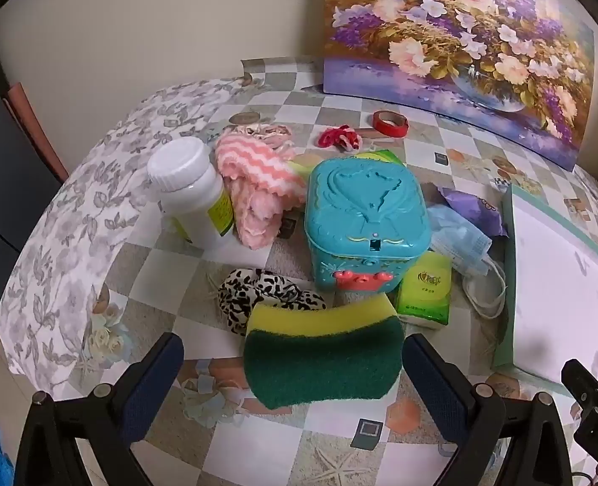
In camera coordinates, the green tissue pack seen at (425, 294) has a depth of 0.187 metres.
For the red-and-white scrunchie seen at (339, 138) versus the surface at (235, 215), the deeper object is the red-and-white scrunchie seen at (339, 138).
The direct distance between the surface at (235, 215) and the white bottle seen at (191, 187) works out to 0.058 metres.
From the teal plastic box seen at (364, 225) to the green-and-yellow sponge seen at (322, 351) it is 0.076 metres.
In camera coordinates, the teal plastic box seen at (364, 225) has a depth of 0.149 metres.
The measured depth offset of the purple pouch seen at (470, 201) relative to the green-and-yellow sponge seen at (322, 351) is 0.091 metres.
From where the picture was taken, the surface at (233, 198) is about 0.237 metres away.
